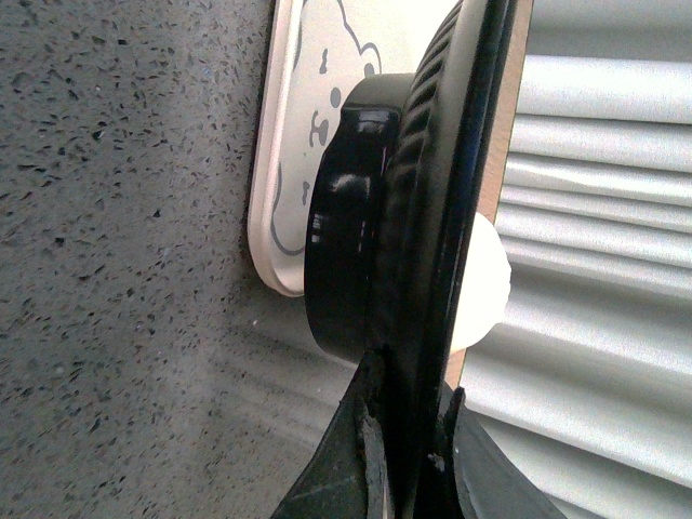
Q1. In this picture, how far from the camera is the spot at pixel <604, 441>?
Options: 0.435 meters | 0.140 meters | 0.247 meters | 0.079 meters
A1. 0.435 meters

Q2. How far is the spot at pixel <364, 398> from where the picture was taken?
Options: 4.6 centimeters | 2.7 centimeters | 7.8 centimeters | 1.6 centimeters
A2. 7.8 centimeters

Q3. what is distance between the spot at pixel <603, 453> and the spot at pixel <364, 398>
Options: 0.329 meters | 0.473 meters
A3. 0.473 meters

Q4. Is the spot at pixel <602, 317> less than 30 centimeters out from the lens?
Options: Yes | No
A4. No

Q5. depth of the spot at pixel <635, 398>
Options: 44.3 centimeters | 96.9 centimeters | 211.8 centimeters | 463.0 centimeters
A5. 44.3 centimeters

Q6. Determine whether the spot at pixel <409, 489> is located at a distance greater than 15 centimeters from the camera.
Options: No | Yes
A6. No

